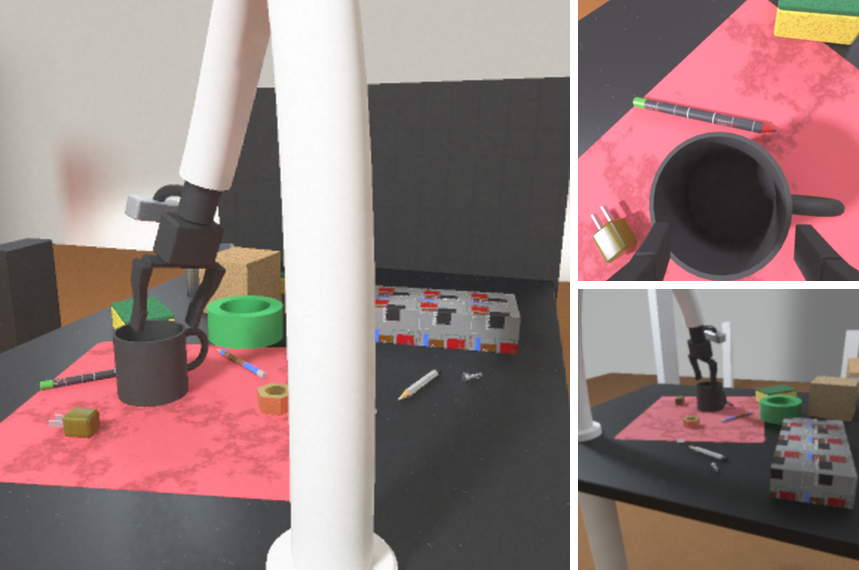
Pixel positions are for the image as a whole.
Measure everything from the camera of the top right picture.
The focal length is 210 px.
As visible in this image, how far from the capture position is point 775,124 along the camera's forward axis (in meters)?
0.203

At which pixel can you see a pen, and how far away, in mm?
(703, 115), 205 mm

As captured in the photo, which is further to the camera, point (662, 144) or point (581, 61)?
point (581, 61)

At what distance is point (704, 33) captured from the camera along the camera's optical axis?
0.235 m

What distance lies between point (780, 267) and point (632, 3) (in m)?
0.328

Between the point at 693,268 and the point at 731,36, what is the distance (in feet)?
0.708

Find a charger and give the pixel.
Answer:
(613, 236)

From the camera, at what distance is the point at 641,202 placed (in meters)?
0.210

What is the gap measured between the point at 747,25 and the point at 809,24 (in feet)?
0.208

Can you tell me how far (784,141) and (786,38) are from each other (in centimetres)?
10.6

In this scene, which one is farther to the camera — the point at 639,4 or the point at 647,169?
the point at 639,4

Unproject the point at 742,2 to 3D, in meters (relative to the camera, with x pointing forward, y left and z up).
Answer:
(0.235, -0.026, 0.149)

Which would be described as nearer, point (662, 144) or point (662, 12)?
point (662, 144)

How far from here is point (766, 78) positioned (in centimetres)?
21.3

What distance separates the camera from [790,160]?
0.195m

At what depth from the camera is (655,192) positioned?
0.427ft

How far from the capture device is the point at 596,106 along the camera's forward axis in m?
0.240

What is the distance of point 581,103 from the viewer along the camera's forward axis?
0.802 ft

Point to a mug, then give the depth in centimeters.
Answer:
[727, 205], 19.2 centimeters

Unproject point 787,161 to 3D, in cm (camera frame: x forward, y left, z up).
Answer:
(19.5, -6.2, -1.9)
